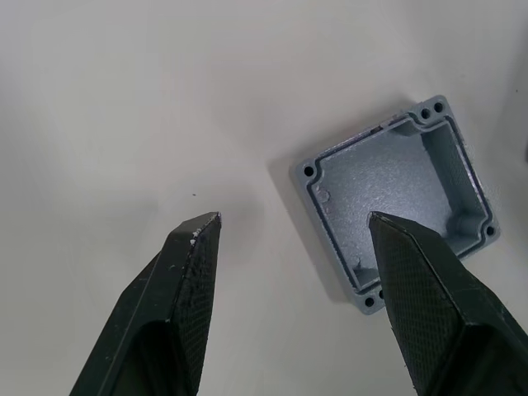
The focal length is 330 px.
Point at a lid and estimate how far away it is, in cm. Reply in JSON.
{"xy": [395, 198], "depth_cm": 14.3}
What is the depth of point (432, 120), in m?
0.14
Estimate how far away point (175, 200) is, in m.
0.13
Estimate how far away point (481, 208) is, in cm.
14.2
